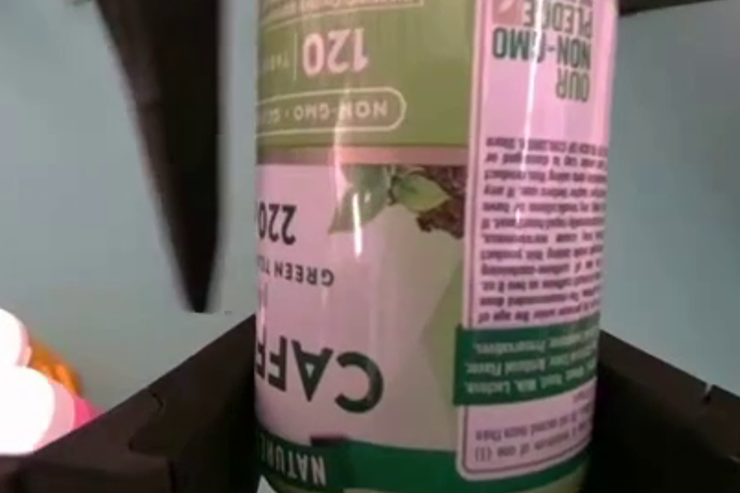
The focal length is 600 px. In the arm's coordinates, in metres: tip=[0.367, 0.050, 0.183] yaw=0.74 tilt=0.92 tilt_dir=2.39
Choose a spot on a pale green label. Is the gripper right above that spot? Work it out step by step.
Pale green label: at (426, 214)
Where the gripper would land: (402, 333)
Gap right in the picture ~ 0.004 m
Gap up in the picture ~ -0.005 m (measured parallel to the ground, though from here the point appears above the landing spot)
Picture right, in the arm's axes = (cos(yaw), sin(yaw)) = (cos(0.74), sin(0.74)) = (0.738, 0.674)
Picture up, in the arm's axes = (-sin(yaw), cos(yaw)) = (-0.674, 0.738)
Move = gap right * picture right + gap up * picture up = 0.004 * (0.738, 0.674) + (-0.005) * (-0.674, 0.738) = (0.006, -0.001) m
Goal = tip + move = (0.367, 0.050) + (0.006, -0.001) = (0.373, 0.049) m
Distance to move = sqrt(0.006**2 + (-0.001)**2) = 0.006 m
Lined up (within 0.02 m)? 0.006 < 0.02, so yes
